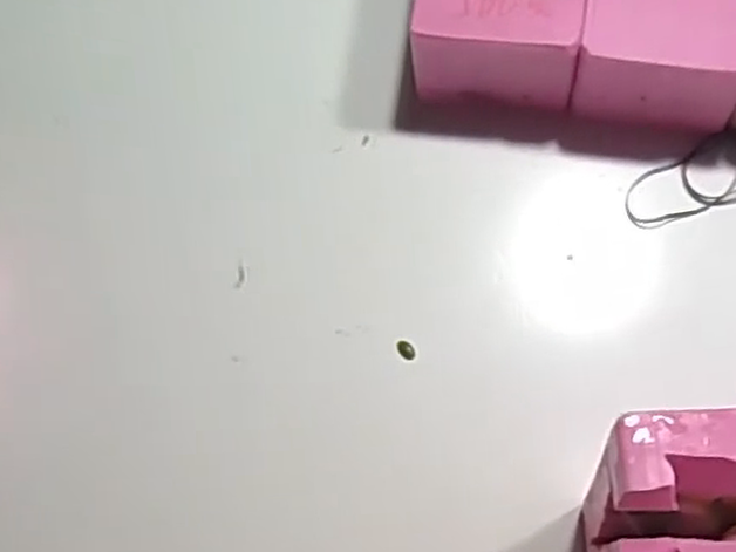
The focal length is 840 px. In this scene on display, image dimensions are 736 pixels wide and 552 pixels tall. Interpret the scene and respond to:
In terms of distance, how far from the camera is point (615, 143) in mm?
265

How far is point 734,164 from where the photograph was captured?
0.849ft

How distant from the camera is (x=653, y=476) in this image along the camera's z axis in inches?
6.34

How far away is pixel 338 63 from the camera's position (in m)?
0.291

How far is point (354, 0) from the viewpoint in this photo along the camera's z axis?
298 millimetres

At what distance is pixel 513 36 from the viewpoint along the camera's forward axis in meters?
0.248

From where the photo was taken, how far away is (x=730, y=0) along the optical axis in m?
0.244

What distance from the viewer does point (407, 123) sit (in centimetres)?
27.7

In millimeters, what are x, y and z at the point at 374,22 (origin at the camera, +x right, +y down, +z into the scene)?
(4, -82, 292)

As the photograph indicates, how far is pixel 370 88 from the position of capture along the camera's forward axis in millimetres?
283
